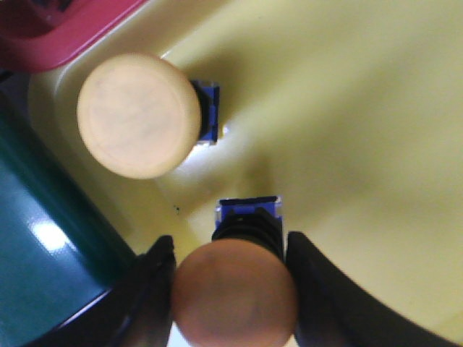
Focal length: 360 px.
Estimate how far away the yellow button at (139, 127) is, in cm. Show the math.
True span ≈ 3.9 cm
Endpoints: (139, 54), (139, 178)
Apparent span = 178 - 54 = 124 px
Distance from the camera = focal length · true span / apparent span = 360 · 3.9 / 124 = 11.3 cm
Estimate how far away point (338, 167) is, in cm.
18.7
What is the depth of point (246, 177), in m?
0.191
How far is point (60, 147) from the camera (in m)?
0.158
